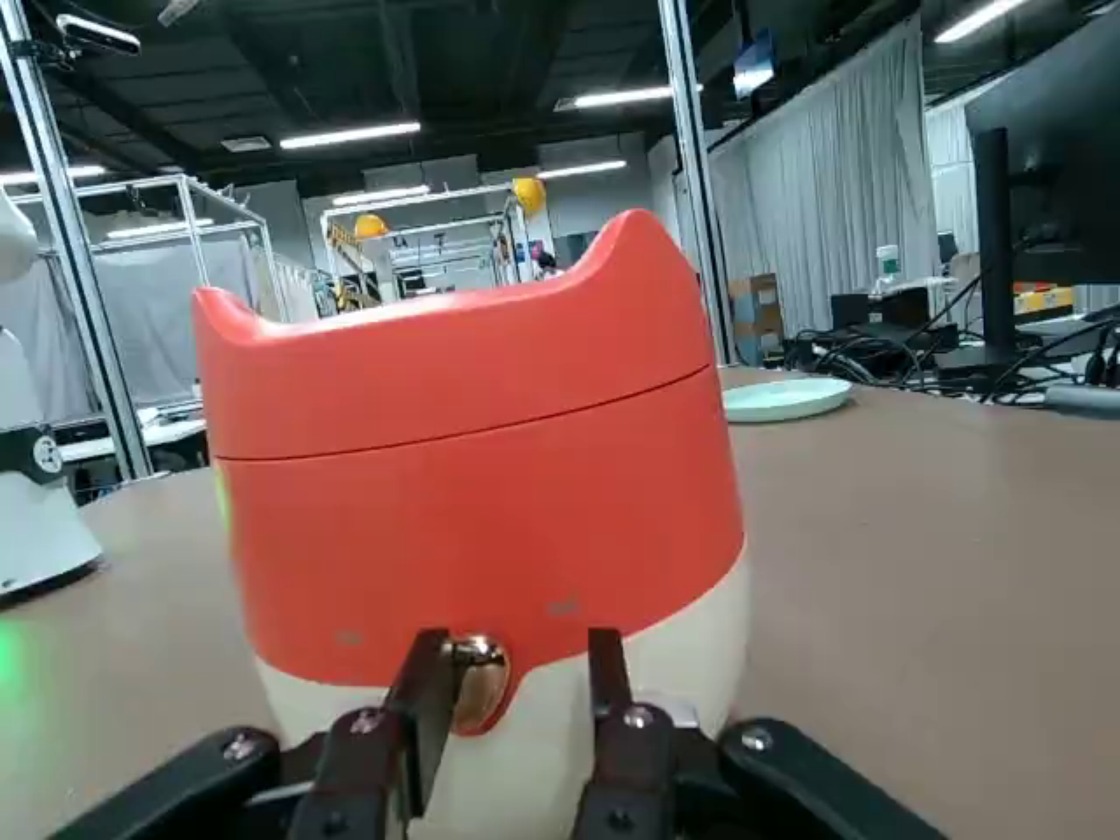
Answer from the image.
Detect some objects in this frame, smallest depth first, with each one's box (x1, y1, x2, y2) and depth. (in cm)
- red and white container: [194, 212, 749, 840]; 16.2 cm
- light green plate: [723, 378, 852, 424]; 87.7 cm
- black monitor: [966, 10, 1120, 348]; 91.1 cm
- white bottle: [872, 245, 901, 296]; 139.1 cm

